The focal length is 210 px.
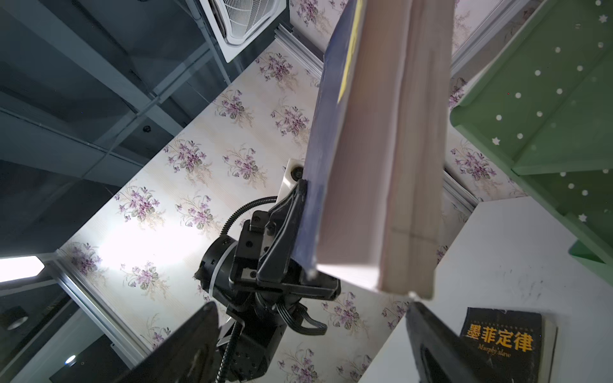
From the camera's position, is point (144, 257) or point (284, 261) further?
point (144, 257)

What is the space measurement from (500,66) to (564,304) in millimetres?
396

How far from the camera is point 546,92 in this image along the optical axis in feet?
0.742

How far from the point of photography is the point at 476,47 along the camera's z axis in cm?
40.6

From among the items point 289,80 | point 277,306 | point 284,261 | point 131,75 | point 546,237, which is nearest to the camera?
point 284,261

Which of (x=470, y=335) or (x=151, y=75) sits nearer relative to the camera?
(x=470, y=335)

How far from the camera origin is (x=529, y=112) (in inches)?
9.02

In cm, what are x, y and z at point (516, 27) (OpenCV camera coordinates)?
(39.2, -29.1, 40.9)

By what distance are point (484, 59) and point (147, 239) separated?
104.4 centimetres

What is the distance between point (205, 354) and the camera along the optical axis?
83 mm

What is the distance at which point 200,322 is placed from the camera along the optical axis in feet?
0.261

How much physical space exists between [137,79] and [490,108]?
3027 mm

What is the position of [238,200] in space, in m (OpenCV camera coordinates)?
(-0.248, 0.036, 0.749)

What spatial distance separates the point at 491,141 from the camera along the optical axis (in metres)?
0.231

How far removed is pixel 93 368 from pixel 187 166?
0.653 m

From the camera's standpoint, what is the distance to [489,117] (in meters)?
0.230

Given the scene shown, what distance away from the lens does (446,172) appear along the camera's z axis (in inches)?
30.18

